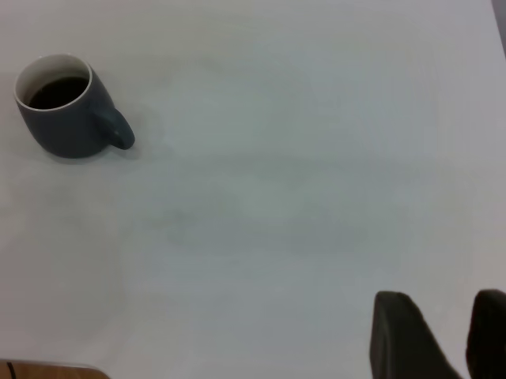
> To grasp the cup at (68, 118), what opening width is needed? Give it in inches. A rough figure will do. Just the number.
4
